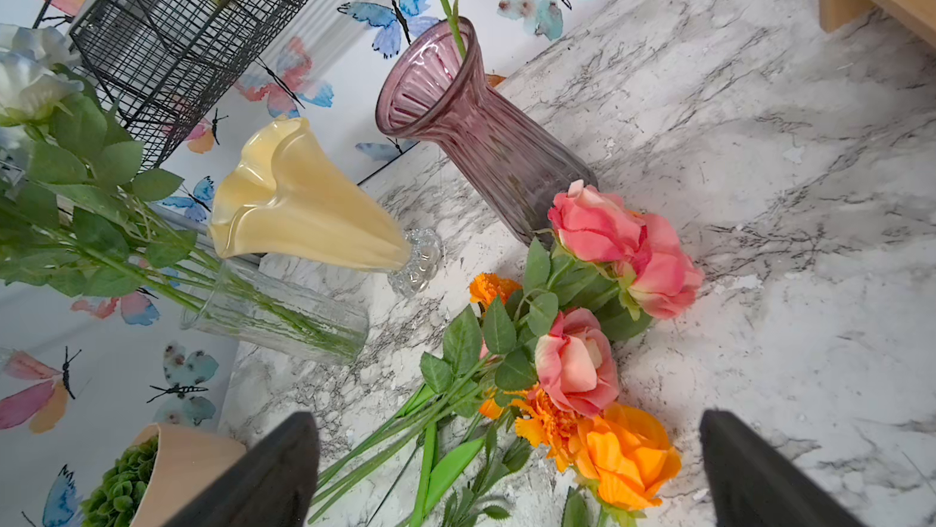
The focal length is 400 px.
If you covered the right half of this photo with your hand, would most of the orange bloom at (625, 453) still be visible? Answer: No.
If you had to point to where the orange bloom at (625, 453) isn't, would you point right or left of centre? Answer: Left.
